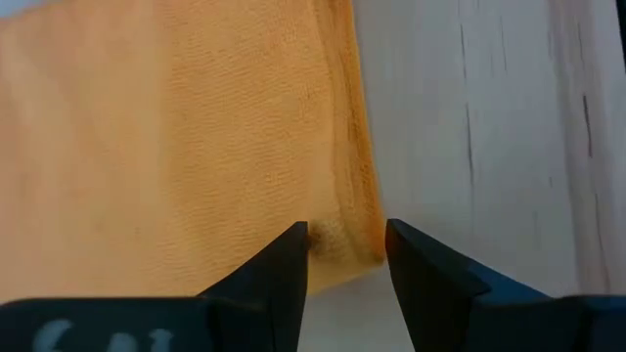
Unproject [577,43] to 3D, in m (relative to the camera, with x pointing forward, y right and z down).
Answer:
(0.113, 0.094, -0.049)

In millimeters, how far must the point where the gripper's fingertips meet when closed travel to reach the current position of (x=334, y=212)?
11

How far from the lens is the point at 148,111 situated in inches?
5.39

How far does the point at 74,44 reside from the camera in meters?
0.145

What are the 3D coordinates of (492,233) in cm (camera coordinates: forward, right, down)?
(11.3, 6.4, 2.0)

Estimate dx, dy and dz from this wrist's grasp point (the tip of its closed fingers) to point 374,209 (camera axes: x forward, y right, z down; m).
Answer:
(0.009, 0.012, -0.008)

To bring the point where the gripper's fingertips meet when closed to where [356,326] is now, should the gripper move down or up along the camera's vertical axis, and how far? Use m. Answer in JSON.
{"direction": "down", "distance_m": 0.037}

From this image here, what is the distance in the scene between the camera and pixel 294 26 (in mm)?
124

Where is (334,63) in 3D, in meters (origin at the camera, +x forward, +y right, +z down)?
(0.121, 0.007, -0.045)

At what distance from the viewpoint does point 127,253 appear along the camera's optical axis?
13.7 centimetres

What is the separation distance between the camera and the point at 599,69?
0.364 feet

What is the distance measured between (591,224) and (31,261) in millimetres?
230

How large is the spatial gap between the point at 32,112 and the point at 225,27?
0.103m

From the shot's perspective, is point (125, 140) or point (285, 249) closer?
point (285, 249)

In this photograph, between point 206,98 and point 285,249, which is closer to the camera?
point 285,249

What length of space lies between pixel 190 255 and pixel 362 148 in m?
0.083

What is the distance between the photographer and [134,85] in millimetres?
139

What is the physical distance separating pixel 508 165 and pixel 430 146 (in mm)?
28

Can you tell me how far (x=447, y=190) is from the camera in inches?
4.61

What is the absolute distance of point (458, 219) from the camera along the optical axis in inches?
4.56

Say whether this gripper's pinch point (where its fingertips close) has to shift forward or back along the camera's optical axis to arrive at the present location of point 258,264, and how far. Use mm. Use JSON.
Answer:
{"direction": "back", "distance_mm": 38}

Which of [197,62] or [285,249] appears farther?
[197,62]

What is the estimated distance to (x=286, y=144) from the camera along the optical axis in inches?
4.92

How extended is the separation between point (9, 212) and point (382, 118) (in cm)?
17.7
